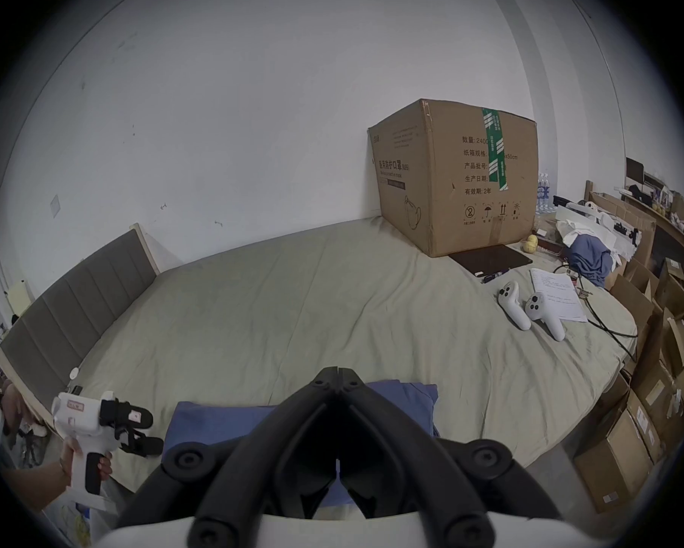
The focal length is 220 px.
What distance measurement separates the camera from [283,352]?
411 mm

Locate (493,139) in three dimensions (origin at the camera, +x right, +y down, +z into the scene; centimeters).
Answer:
(48.6, -42.9, 49.0)

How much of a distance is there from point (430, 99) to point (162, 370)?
1007mm

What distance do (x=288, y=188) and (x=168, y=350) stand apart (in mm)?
935

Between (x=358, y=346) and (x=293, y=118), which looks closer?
(x=358, y=346)

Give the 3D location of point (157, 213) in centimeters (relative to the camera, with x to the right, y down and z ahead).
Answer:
(-112.8, -38.6, 96.9)

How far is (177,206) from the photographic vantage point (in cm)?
98.3

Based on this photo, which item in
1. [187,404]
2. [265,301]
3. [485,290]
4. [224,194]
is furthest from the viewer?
[224,194]

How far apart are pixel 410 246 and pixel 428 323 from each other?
0.411 m

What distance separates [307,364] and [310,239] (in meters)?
0.715

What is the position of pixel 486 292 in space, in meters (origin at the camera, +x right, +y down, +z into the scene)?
(0.364, 0.044, 0.465)

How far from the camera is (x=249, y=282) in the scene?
2.347ft

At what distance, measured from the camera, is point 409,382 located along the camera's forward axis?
1.026ft

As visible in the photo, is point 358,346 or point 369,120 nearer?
point 358,346

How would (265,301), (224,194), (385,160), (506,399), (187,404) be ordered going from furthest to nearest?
(224,194), (385,160), (265,301), (187,404), (506,399)

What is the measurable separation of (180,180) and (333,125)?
897 millimetres

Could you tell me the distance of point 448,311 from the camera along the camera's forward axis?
436 millimetres

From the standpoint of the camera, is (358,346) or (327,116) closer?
(358,346)

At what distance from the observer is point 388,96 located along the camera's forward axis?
87.6cm

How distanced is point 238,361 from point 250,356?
1.14 inches

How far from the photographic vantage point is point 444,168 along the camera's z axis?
1.755ft

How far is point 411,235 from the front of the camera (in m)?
0.811

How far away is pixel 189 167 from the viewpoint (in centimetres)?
90.4
